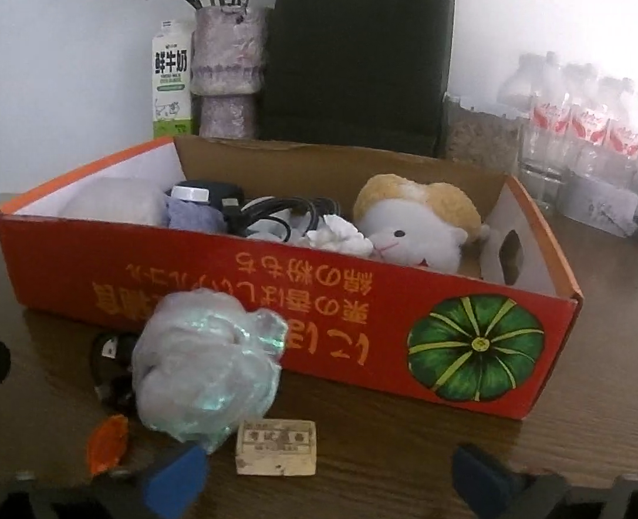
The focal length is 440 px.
Query: what is distance between the small beige rectangular block located at (277, 446) and the crumpled translucent plastic bag located at (207, 371)
(in cm) Number only.
Result: 4.0
Query: Please tell me the depth of point (303, 327) as seen from the camera. (in cm) Number only.
Result: 19.4
Query: How far is the brown wooden tabletop located at (593, 448) to point (553, 31)? (in cm) Number only.
Result: 62.0
Query: Is the brown wooden tabletop located at (593, 448) set back farther from the camera than the white-and-yellow plush toy located at (418, 225)? Yes or no?
Result: no
Query: Need depth of the orange scrap located at (107, 441) from the camera. (in cm) Number only.
Result: 15.3
